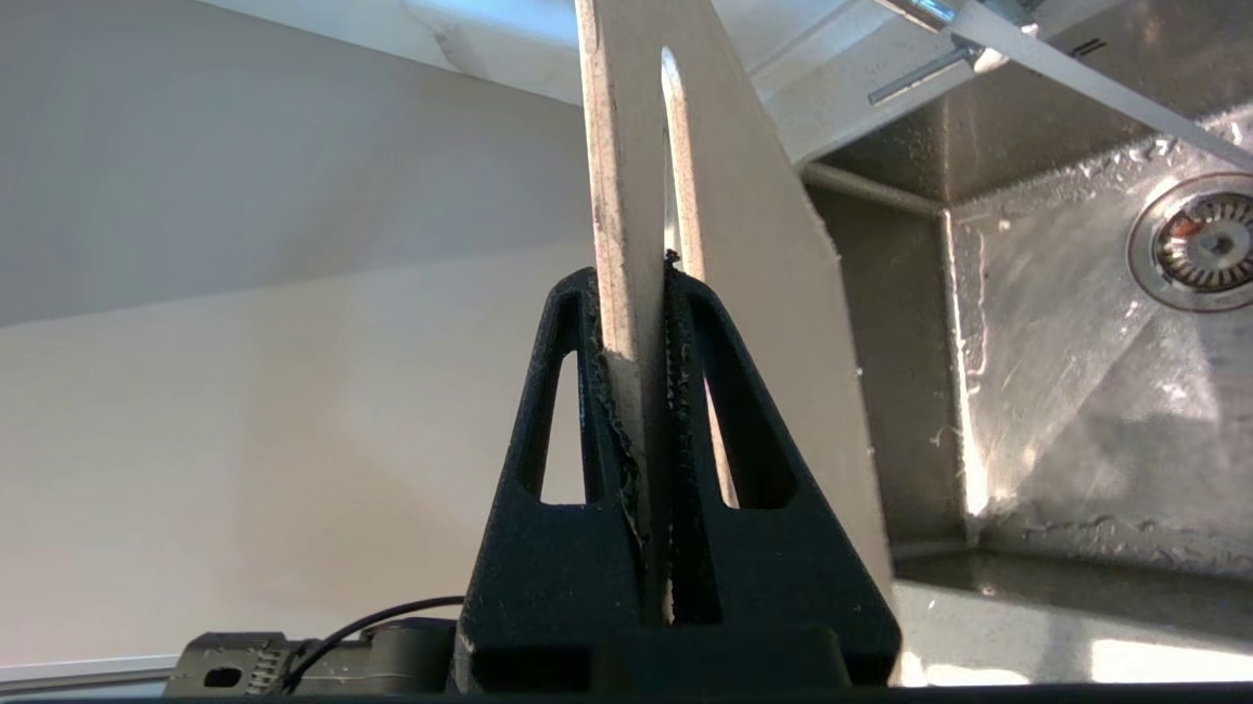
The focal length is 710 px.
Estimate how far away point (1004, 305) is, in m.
0.718
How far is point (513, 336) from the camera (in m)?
0.746
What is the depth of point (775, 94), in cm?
75.0
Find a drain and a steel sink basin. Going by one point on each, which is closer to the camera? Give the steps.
Drain: at (1192, 230), depth: about 58.4 cm
Steel sink basin: at (1058, 391), depth: about 66.0 cm
Comparison: 58.4 < 66.0
Answer: drain
